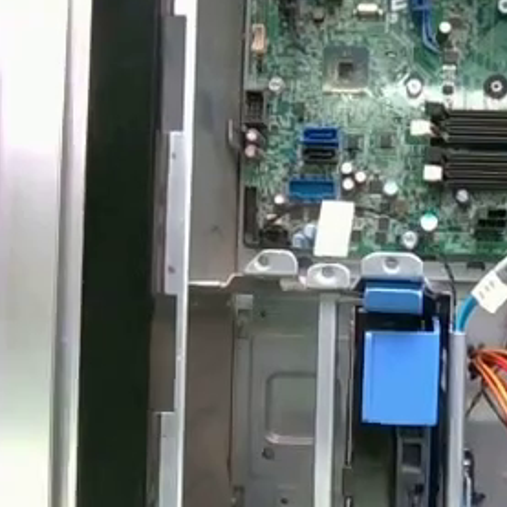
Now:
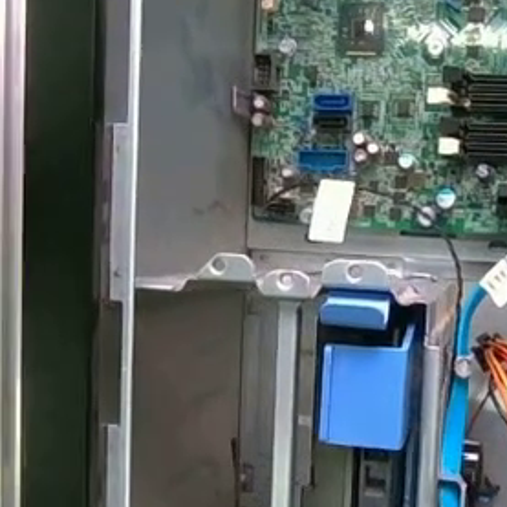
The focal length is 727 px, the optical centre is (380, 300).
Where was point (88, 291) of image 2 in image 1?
[145, 286]
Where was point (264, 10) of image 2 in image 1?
[254, 51]
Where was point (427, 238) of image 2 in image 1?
hidden
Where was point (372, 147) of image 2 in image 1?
[359, 176]
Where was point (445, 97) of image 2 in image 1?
[427, 129]
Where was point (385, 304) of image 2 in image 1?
[419, 292]
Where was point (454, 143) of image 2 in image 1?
[437, 170]
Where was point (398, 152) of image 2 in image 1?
[382, 181]
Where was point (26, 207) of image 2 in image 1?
[87, 208]
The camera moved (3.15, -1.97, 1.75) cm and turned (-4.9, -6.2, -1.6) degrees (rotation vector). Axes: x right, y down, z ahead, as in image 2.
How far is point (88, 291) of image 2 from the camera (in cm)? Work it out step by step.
Same point in image 1: (145, 286)
Lens distortion: small
Corrected for the turn = (145, 286) rotated by (4.9, 6.2, 1.6) degrees = (230, 219)
Shift in x = 230 − 88 = 142 px
Pixels from centre = 230 − 380 = -150 px
Depth = (focal length × move right − pixels from centre × move ahead) / shift = (727 × 3.15 − (-150) × 1.75) / 142 = (2290.05 − (-262.5)) / 142 = 2552.55 / 142 = 18.0 cm
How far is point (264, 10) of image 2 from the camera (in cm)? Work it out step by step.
Same point in image 1: (254, 51)
Lens distortion: small
Corrected for the turn = (254, 51) rotated by (4.9, 6.2, 1.6) degrees = (339, -20)
Shift in x = 339 − 264 = 75 px
Pixels from centre = 339 − 380 = -41 px
Depth = (focal length × move right − pixels from centre × move ahead) / shift = (727 × 3.15 − (-41) × 1.75) / 75 = (2290.05 − (-71.75)) / 75 = 2361.8 / 75 = 31.5 cm
